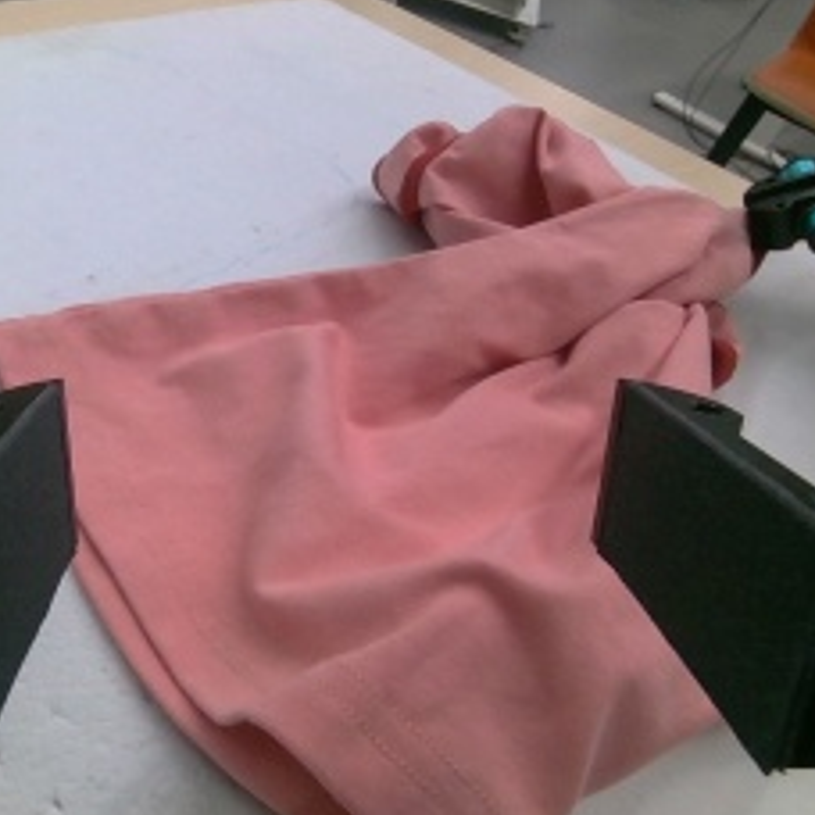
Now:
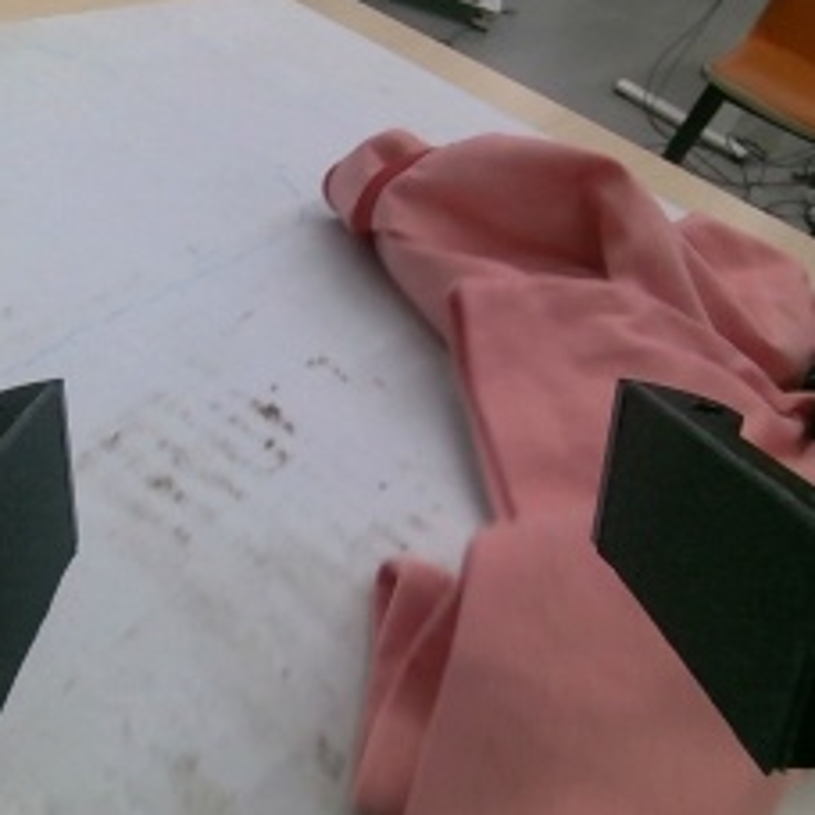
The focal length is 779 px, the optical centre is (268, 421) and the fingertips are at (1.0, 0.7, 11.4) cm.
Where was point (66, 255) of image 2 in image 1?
[140, 232]
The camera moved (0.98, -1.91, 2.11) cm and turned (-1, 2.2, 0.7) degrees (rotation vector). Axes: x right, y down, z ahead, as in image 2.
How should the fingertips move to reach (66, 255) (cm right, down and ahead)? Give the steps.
Same point in image 1: (140, 232)
Lens distortion: small
With the camera's turn undone = (140, 232) rotated by (1, -2.2, -0.7) degrees = (106, 218)
Parallax in x = 106 − 66 = 40 px
Pixels from centre = 106 − 268 = -162 px
Depth = (focal length × move right − pixels from centre × move ahead) ÷ parallax = (779 × 0.98 − (-162) × 2.11) ÷ 40 = (763.42 − (-341.82)) ÷ 40 = 1105.24 ÷ 40 = 27.6 cm
Right of the camera = (x − centre x) × depth ÷ focal length = (66 − 268) × 27.6 ÷ 779 = -7.2 cm
Down from the camera = (y − centre y) × depth ÷ focal length = (255 − 421) × 27.6 ÷ 779 = -5.9 cm
Offset = (right, down, depth) − fingertips = (-7.2, -5.9, 27.6) − (1.0, 0.7, 11.4) = (-8.2, -6.6, 16.2) cm
Between the fingers? no
